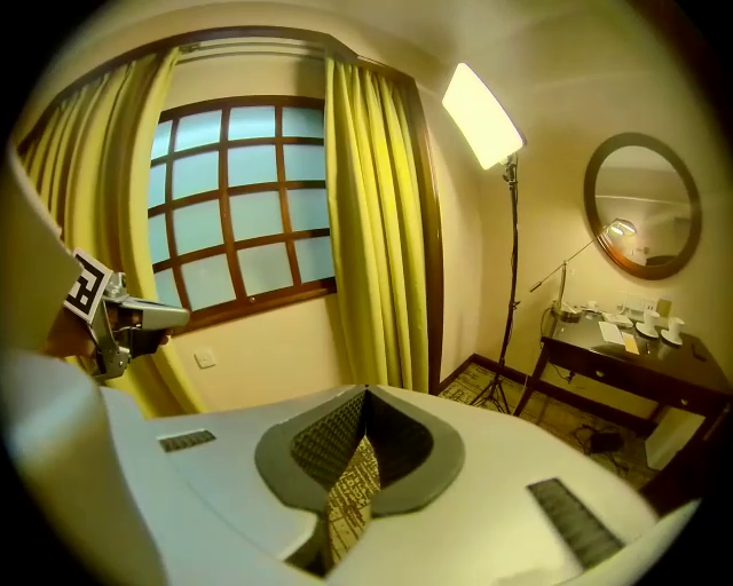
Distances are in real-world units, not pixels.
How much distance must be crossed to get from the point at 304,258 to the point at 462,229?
1007 mm

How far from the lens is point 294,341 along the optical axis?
2.803 ft

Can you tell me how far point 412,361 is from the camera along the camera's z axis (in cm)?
104.9

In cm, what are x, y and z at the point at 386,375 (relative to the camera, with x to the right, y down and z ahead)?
(9.8, 47.1, 90.9)

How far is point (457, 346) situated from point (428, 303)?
55.2 cm

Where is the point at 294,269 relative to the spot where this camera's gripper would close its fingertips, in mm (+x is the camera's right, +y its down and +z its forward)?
(-357, -164, 701)

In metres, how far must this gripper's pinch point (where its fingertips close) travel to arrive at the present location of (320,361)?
0.95

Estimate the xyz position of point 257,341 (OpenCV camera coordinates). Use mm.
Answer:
(-553, 246, 750)

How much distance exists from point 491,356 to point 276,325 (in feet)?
5.45

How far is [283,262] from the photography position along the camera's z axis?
77.8 centimetres

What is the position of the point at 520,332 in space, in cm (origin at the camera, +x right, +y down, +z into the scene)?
(112.3, 30.0, 102.2)

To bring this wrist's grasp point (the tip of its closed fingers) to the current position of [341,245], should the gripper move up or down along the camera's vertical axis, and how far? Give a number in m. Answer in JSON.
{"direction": "up", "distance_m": 0.274}

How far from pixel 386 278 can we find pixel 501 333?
109.7 centimetres

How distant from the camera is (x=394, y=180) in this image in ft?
2.60

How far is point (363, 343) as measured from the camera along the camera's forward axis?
2.976ft

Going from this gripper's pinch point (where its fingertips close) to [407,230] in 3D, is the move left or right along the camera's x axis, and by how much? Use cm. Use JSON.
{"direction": "right", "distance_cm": 20.4}

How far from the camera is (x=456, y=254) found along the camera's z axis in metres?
1.05

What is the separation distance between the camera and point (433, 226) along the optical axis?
0.88 metres

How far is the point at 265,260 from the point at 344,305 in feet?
1.45

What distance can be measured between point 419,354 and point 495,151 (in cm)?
112.3

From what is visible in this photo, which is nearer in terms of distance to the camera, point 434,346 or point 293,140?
point 293,140

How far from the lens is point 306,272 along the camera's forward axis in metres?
0.84

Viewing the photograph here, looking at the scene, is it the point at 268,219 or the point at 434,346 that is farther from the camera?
the point at 434,346

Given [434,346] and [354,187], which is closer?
[354,187]

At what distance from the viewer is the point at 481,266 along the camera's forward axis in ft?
4.08
